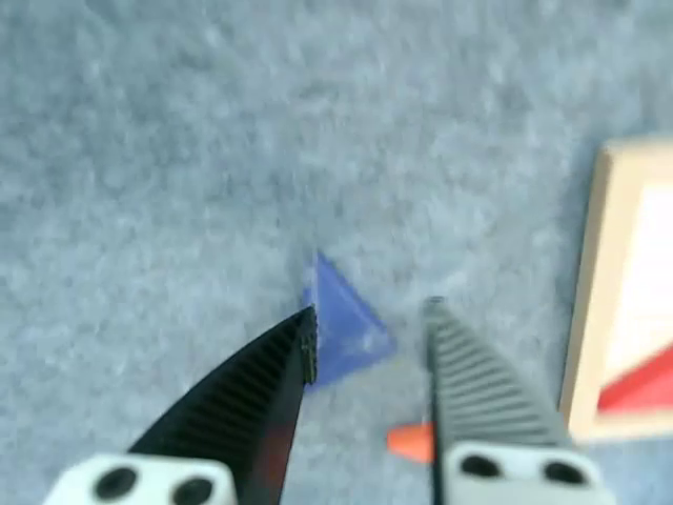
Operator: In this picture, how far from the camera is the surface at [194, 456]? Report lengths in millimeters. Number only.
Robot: 80
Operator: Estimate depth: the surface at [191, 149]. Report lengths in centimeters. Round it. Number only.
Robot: 13
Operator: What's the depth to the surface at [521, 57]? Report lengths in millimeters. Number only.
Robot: 116
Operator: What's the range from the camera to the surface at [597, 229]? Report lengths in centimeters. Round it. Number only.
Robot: 13
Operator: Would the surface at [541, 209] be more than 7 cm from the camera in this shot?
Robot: Yep.
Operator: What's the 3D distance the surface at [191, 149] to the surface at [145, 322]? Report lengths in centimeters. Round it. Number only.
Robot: 7
